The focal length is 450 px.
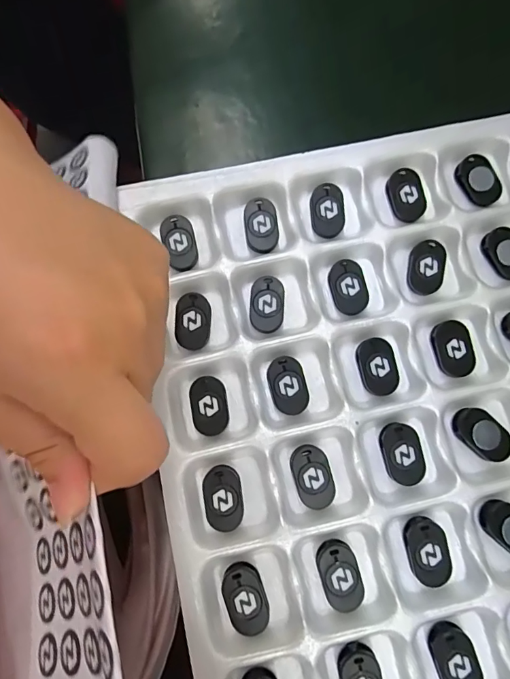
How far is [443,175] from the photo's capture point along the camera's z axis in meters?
0.251

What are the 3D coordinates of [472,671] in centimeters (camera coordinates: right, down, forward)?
(9.3, 14.2, 19.4)

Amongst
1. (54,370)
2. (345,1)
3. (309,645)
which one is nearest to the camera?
(54,370)

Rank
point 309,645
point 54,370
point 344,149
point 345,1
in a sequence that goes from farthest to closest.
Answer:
point 345,1 → point 344,149 → point 309,645 → point 54,370

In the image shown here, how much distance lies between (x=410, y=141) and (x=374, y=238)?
0.060m

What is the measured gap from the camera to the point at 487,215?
0.239 meters

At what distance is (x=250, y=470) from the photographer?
0.733 ft

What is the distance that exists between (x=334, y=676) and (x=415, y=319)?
6.68 inches

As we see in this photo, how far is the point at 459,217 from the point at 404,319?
0.211ft

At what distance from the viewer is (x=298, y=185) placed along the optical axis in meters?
0.247

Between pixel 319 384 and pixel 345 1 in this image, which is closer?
pixel 319 384

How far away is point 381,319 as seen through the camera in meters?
0.228

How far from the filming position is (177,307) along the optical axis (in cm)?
22.9

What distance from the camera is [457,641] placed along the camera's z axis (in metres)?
0.195

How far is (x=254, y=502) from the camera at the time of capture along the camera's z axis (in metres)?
0.219

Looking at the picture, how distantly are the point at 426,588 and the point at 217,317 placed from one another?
162 mm

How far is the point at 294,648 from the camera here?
19.4 centimetres

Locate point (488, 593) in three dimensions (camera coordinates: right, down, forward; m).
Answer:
(0.102, 0.111, 0.198)

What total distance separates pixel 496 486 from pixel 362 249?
132mm

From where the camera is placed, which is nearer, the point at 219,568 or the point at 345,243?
the point at 219,568

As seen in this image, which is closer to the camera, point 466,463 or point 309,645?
point 309,645

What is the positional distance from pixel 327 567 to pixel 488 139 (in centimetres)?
23.9

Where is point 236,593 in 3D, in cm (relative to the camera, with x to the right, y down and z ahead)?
(-0.8, 11.3, 20.1)
